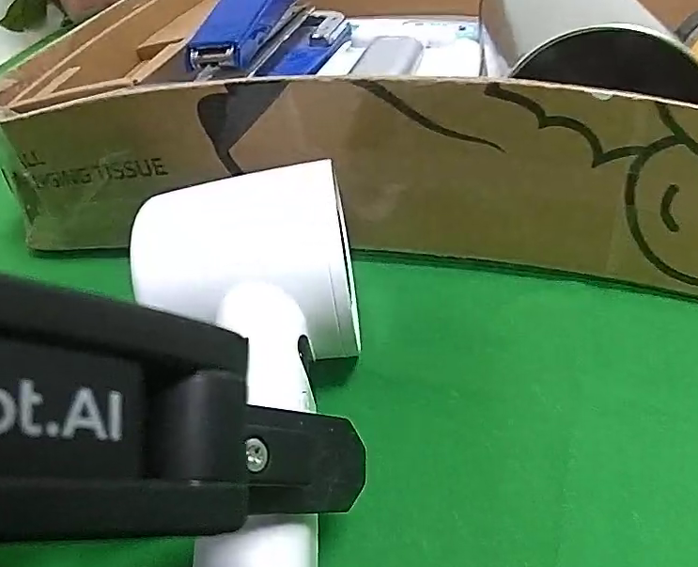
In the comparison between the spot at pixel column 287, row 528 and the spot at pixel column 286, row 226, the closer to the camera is the spot at pixel column 287, row 528.
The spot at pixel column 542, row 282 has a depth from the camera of 7.7 in.
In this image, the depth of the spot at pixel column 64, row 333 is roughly 2.0 in.
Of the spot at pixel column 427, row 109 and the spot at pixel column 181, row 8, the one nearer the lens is the spot at pixel column 427, row 109.
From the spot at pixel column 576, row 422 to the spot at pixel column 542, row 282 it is 2.3 in.
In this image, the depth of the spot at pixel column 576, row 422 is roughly 6.0 in.
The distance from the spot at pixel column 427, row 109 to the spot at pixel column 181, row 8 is 10.8 in.
